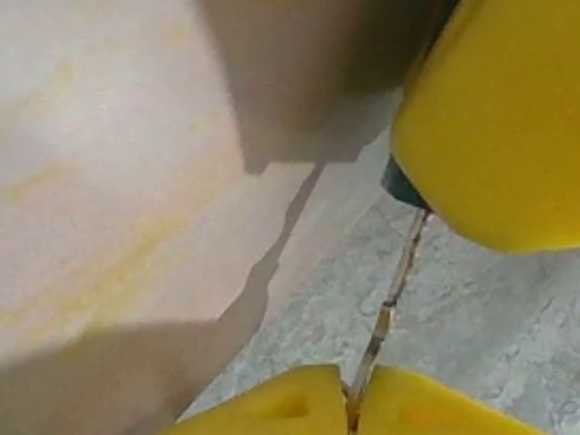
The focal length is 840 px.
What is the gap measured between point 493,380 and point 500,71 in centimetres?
18.8

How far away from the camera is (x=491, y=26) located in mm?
63

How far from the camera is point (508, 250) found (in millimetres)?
73

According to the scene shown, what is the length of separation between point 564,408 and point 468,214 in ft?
0.627

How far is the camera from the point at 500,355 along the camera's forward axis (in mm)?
242

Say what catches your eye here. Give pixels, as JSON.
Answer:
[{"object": "padlock", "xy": [404, 190]}]

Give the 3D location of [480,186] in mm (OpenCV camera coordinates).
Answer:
(16, -3, 70)

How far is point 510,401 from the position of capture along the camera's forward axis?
23.7 cm

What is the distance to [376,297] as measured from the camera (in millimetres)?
231

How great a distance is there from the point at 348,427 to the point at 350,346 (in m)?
0.145

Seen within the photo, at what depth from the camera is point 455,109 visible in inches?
2.68

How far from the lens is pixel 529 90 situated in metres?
0.063

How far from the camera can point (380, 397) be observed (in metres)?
0.084

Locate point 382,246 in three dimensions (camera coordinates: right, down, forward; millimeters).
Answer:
(26, 8, 238)
